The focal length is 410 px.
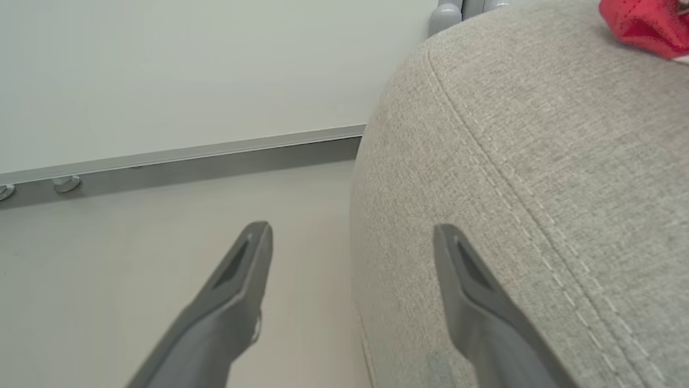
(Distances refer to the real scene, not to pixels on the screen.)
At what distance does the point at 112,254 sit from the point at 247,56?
1.049 feet

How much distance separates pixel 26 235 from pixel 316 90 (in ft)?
1.536

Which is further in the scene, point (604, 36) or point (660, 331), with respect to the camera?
point (604, 36)

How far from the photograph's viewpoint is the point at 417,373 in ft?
0.572

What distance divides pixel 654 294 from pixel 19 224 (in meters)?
0.736

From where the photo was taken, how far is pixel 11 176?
21.31 inches

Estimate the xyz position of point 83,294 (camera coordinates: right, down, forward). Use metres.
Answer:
(-0.329, 0.127, 0.494)

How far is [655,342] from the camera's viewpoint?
0.102 metres

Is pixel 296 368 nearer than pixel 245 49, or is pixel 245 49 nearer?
pixel 296 368

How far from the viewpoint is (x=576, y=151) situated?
0.469ft

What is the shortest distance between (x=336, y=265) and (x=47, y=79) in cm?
41.1

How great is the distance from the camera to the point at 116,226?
570 mm

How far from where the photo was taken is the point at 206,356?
6.9 cm

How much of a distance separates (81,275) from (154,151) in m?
0.188

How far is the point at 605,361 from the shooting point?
0.107 metres

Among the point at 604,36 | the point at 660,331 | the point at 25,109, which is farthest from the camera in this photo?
the point at 25,109

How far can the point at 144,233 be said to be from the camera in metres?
0.560

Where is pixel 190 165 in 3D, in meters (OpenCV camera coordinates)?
(-0.252, -0.047, 0.657)

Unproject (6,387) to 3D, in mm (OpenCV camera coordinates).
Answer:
(-368, 211, 415)

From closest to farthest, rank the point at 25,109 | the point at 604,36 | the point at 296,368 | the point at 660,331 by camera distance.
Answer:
1. the point at 660,331
2. the point at 604,36
3. the point at 296,368
4. the point at 25,109

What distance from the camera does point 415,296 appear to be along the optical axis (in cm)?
17.6

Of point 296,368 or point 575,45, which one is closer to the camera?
point 575,45

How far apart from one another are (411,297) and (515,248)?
0.057m
